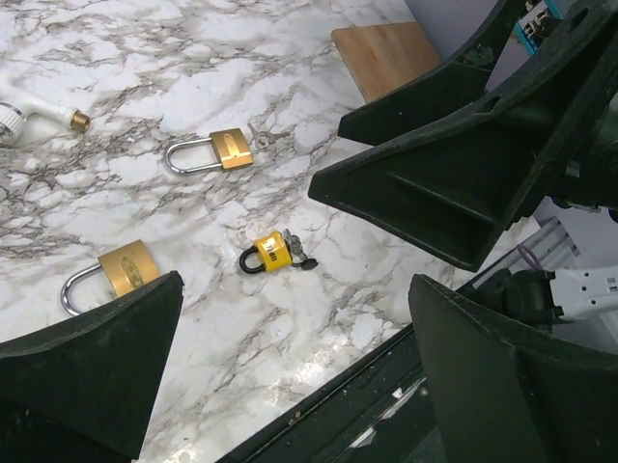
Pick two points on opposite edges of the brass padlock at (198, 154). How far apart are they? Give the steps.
Physical size: about 11.3 cm
Edge pixels: (165, 160), (248, 146)
Size in the image = sqrt((248 - 165)^2 + (160 - 146)^2) = 84 px
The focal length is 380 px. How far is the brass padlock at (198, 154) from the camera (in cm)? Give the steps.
Distance from the camera = focal length * physical size / size in the image = 380 * 11.3 / 84 = 51.1 cm
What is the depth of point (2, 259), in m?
0.40
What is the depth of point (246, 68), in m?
0.59
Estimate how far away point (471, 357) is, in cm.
9.5
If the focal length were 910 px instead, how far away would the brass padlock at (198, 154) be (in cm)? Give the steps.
Distance from the camera = focal length * physical size / size in the image = 910 * 11.3 / 84 = 122.4 cm
